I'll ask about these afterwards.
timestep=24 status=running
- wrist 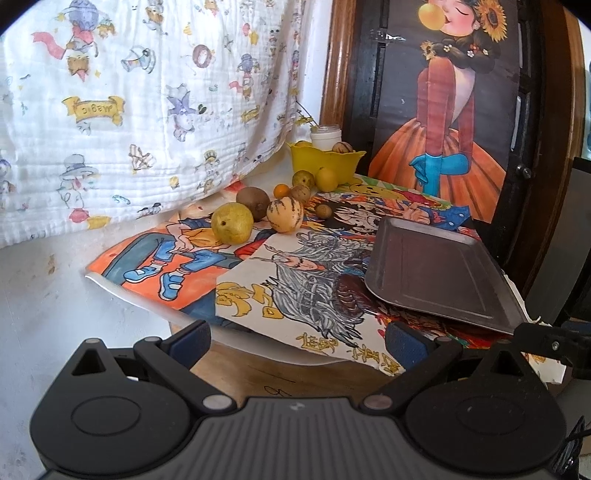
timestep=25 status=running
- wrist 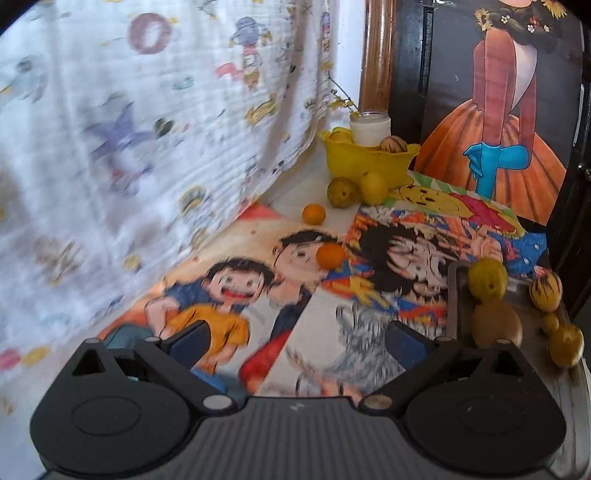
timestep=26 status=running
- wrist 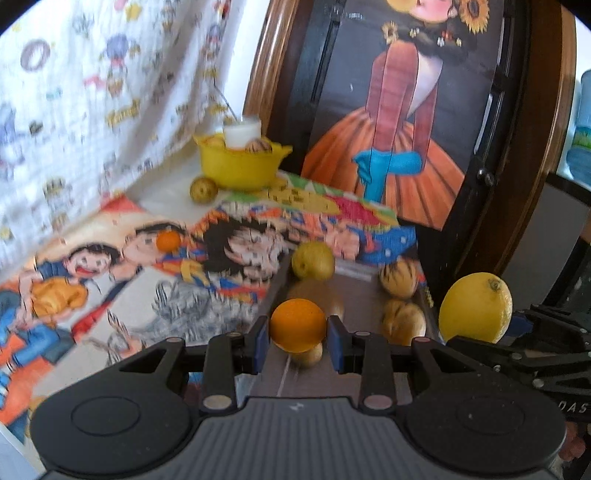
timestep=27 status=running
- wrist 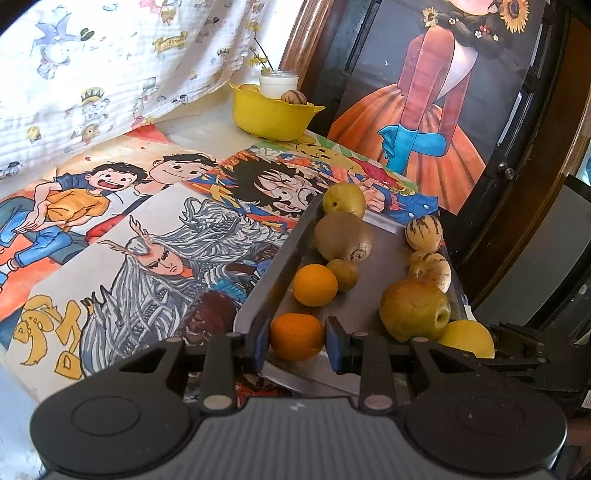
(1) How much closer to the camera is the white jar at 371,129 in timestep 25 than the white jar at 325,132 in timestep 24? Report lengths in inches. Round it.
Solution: 7
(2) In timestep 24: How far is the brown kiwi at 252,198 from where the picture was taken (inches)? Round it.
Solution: 16
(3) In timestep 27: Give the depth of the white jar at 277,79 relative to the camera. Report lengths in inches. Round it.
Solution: 18
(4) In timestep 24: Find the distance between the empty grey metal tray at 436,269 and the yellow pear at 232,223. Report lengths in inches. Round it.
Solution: 11
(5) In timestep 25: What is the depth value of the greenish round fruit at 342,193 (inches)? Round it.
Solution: 17
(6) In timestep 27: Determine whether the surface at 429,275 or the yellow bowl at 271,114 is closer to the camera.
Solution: surface at 429,275
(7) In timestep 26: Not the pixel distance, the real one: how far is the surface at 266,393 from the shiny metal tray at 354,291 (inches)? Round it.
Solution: 7
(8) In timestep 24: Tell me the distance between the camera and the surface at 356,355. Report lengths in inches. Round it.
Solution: 7
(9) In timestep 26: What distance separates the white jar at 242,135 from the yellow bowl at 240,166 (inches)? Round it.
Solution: 3
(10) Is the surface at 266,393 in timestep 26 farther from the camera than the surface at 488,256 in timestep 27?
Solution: Nope
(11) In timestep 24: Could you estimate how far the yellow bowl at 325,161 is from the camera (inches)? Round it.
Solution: 25
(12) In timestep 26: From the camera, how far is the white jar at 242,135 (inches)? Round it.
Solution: 20
